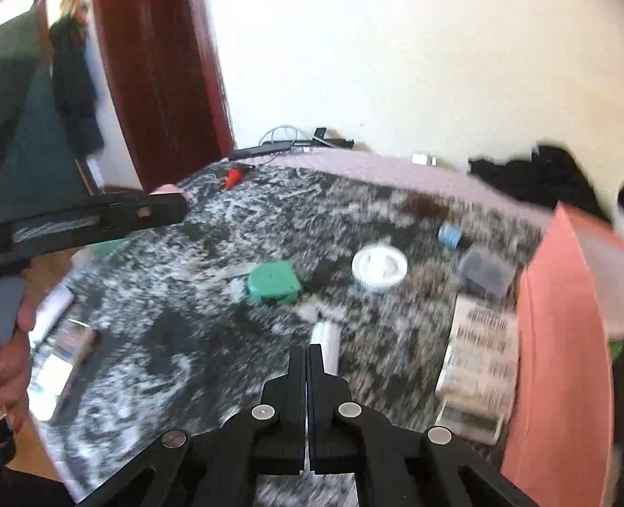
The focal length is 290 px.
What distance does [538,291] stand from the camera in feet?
0.772

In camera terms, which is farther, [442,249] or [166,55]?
[166,55]

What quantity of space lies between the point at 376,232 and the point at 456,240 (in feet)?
0.376

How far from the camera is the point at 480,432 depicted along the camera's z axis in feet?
0.591

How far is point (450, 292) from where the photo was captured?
310 mm

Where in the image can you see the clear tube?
(327, 340)

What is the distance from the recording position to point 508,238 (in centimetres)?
37.6

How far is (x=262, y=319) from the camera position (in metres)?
0.303

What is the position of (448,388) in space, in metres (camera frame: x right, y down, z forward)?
(0.123, 0.116, 0.214)

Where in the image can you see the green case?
(274, 283)

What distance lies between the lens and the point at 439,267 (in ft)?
1.127

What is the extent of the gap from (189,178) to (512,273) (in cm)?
69.0

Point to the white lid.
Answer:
[379, 265]

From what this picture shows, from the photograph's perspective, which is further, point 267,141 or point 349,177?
point 267,141

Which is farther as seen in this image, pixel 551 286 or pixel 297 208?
pixel 297 208

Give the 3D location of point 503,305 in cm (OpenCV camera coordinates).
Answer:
(22.9, 5.6, 28.4)

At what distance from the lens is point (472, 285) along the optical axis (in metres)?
0.314

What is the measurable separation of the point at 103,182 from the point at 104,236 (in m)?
2.471

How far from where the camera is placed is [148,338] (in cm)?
28.9

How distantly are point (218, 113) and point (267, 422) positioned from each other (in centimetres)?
107.0
